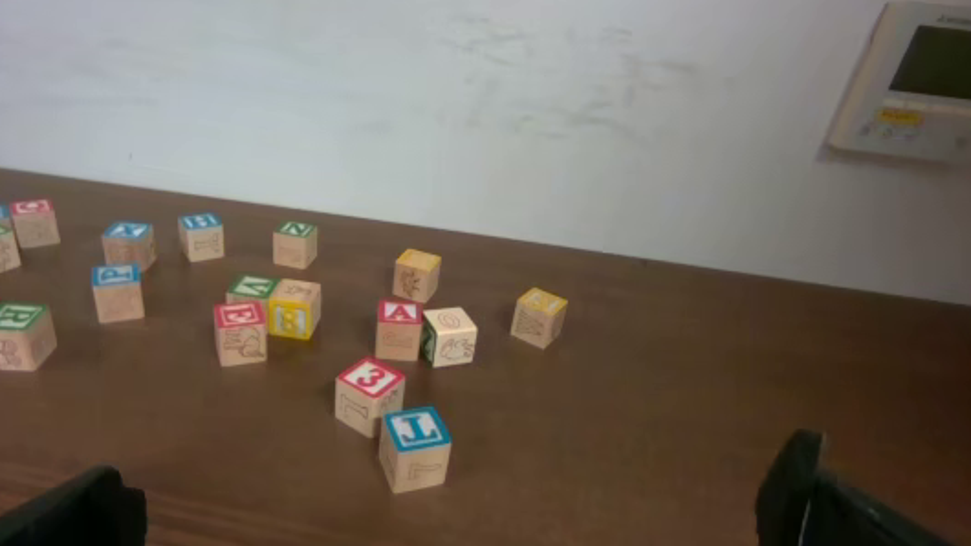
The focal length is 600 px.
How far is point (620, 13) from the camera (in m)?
0.52
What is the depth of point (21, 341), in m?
0.35
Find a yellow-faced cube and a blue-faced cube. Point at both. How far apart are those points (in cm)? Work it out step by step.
Yellow-faced cube: pixel (539, 319), depth ≈ 44.7 cm
Blue-faced cube: pixel (416, 438), depth ≈ 31.0 cm
Gap in the image plane ≈ 10.6 cm
Depth gap = 44.7 - 31.0 = 13.7 cm
Distance = √(gap in the image plane² + depth gap²) = √(10.6² + 13.7²) = 17.3 cm
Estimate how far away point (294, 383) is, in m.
0.39
